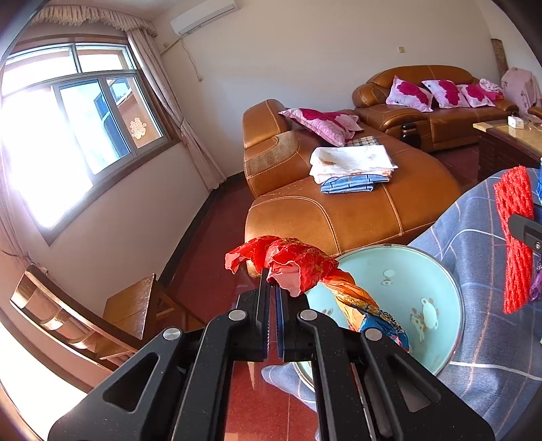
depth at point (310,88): 202.4 cm
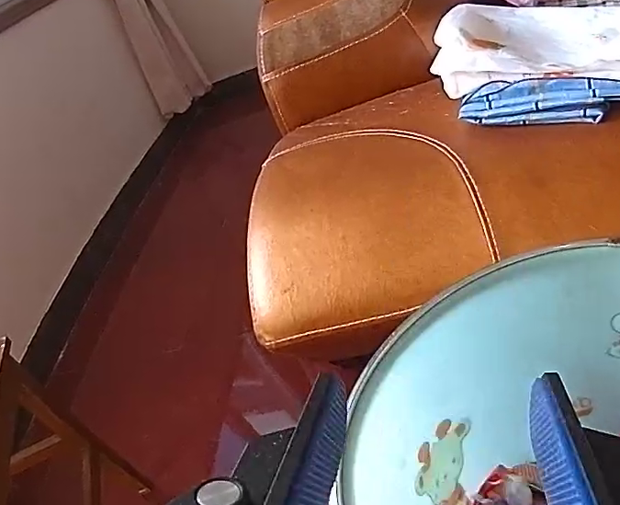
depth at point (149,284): 172.1 cm
